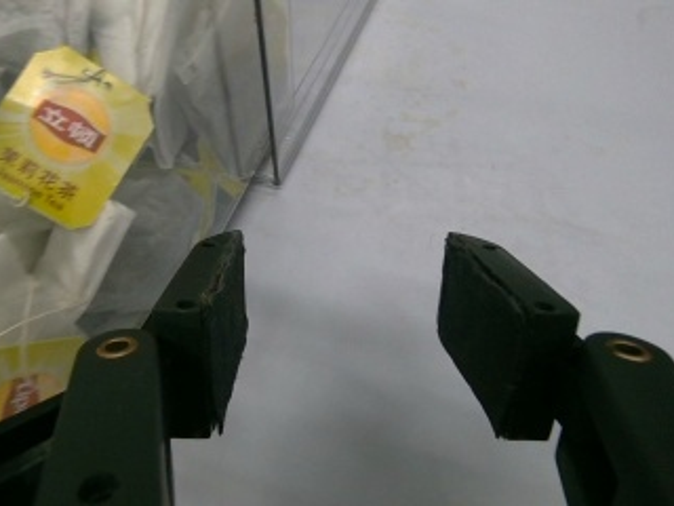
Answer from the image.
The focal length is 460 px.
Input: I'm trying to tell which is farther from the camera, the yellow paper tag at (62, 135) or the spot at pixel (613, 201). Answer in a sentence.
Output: It's the spot at pixel (613, 201).
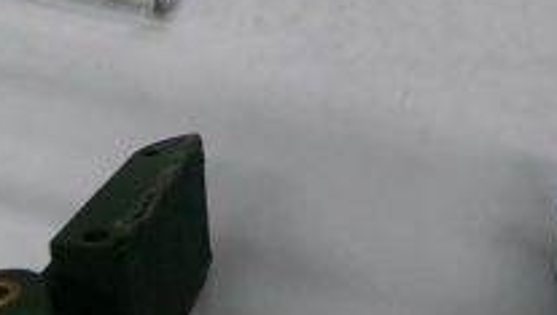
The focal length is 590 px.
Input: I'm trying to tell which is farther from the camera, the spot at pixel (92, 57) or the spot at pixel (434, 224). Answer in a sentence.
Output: It's the spot at pixel (92, 57).
